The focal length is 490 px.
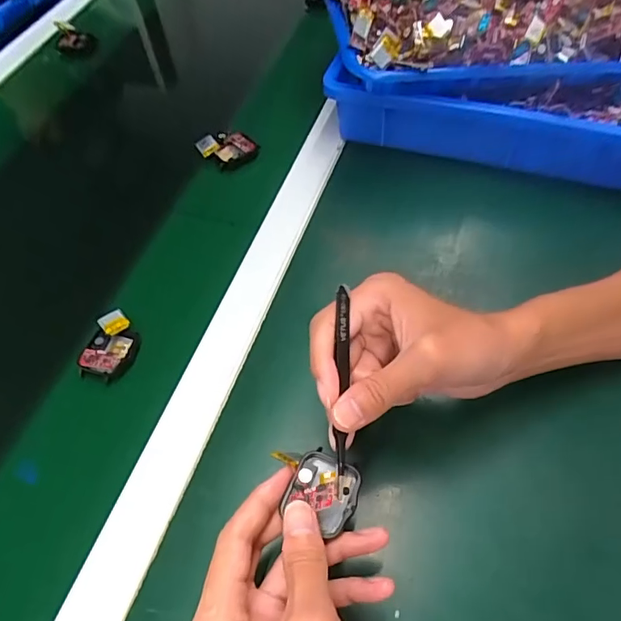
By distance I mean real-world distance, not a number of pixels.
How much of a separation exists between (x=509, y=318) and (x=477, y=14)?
0.320 m

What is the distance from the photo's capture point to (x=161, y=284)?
1.425 ft

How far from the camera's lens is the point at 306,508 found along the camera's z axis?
0.238 metres

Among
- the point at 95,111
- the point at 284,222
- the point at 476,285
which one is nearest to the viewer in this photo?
the point at 476,285

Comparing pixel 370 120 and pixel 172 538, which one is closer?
pixel 172 538

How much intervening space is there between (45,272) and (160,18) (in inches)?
45.62

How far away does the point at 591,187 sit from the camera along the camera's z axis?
0.472 meters

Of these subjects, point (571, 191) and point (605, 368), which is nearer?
point (605, 368)

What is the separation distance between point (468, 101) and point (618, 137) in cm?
13.3

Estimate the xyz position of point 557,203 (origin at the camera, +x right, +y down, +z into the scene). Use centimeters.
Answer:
(24.0, -9.9, 47.6)

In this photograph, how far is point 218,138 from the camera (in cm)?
54.4

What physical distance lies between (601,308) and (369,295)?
161 mm

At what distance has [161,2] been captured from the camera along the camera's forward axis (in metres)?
1.790

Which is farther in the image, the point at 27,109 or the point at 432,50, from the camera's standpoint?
the point at 27,109

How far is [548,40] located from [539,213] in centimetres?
14.5

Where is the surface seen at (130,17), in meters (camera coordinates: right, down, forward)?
(-0.669, -1.074, 2.088)

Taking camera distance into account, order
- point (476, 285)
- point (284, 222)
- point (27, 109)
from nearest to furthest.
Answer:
point (476, 285) < point (284, 222) < point (27, 109)

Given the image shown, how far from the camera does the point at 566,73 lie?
0.464 m

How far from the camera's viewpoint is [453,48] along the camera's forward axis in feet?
1.489

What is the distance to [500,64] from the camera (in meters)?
0.447

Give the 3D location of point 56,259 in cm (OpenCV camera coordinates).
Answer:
(-62.5, -11.1, 128.3)

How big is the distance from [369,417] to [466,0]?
408 millimetres

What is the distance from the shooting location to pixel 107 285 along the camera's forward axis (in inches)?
51.68
